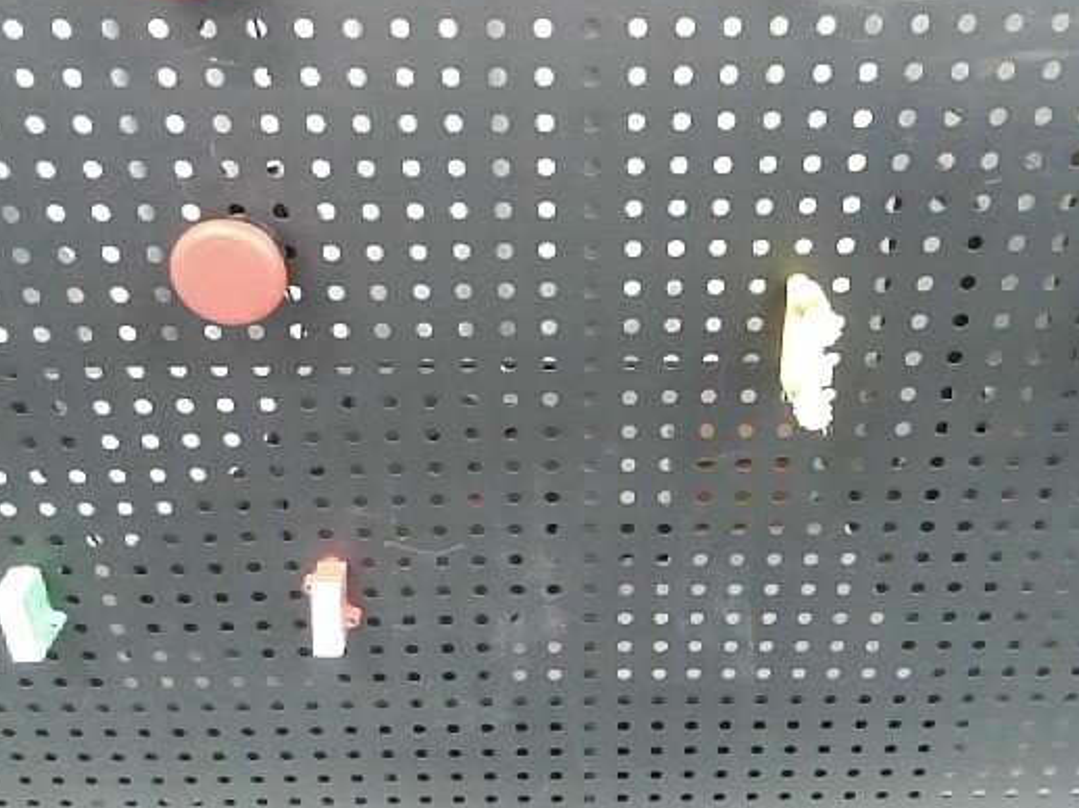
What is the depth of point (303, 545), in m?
0.43
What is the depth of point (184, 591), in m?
0.44
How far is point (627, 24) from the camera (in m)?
0.34
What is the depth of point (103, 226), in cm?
37.2
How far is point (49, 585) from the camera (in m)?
0.43
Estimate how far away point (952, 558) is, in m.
0.45
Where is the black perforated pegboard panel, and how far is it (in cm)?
(547, 168), 36.6 cm
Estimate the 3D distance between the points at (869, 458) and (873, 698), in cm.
13.1
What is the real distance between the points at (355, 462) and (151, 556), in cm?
10.2
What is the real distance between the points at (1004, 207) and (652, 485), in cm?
17.3
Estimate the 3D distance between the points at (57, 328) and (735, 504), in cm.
27.5
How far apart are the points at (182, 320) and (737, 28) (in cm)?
22.9
